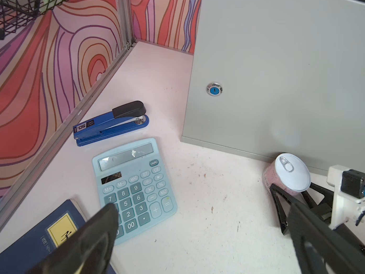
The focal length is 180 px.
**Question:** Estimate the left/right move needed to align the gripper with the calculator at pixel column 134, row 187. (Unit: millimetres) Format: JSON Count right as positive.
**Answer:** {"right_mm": -121}

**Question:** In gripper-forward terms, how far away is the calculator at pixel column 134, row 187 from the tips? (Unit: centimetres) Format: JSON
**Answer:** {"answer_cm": 17.1}

